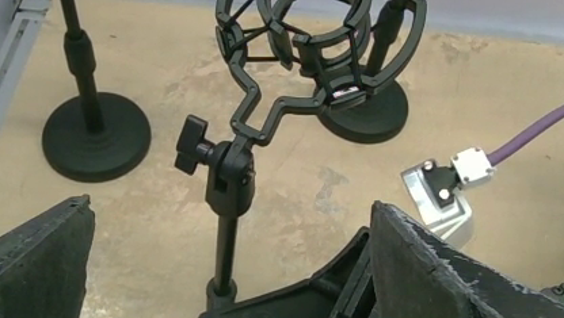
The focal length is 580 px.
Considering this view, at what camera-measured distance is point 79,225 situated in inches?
5.15

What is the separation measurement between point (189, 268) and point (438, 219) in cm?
27.7

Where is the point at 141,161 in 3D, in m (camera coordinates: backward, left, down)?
(-0.596, 0.145, 0.002)

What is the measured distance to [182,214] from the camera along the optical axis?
569mm

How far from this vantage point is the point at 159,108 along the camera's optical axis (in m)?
0.639

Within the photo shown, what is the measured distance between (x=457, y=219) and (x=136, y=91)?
42.7cm

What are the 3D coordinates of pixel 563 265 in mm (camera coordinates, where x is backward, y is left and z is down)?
(-590, -277, 105)

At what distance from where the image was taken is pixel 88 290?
0.514 m

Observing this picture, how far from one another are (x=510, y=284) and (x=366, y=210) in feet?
1.660

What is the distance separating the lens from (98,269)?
0.526m

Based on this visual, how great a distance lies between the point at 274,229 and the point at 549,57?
0.459m

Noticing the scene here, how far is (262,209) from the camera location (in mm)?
583

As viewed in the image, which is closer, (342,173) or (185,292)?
(185,292)

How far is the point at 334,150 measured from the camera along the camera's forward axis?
636 millimetres

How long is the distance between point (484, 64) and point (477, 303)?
71.4 centimetres

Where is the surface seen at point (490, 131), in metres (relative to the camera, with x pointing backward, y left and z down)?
(-0.680, -0.240, -0.032)

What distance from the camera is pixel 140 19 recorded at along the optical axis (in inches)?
28.14

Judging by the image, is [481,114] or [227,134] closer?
[227,134]

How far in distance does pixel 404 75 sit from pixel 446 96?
0.057 metres

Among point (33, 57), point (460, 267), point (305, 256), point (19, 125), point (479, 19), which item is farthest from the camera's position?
point (479, 19)

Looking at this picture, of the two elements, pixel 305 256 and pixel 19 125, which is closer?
pixel 305 256

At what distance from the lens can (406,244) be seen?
114 mm

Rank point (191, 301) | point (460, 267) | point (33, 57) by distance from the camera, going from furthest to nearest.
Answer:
point (33, 57), point (191, 301), point (460, 267)
